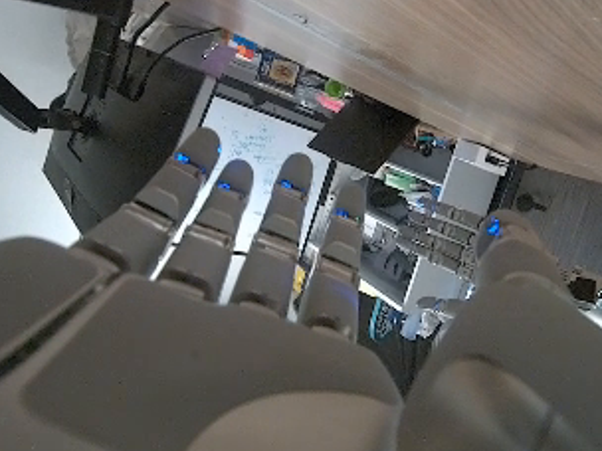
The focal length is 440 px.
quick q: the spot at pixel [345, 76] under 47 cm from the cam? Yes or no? No.
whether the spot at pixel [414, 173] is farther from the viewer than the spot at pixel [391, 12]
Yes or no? Yes.
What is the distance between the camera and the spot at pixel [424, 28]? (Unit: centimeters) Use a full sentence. Along the camera's viewing axis, the spot at pixel [424, 28] is 34.0 cm out.
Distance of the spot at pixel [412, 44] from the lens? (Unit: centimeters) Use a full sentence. The depth of the spot at pixel [412, 44] is 39.8 cm.
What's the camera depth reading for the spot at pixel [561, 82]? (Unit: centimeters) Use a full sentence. The estimated depth of the spot at pixel [561, 82] from the camera is 35.0 cm.
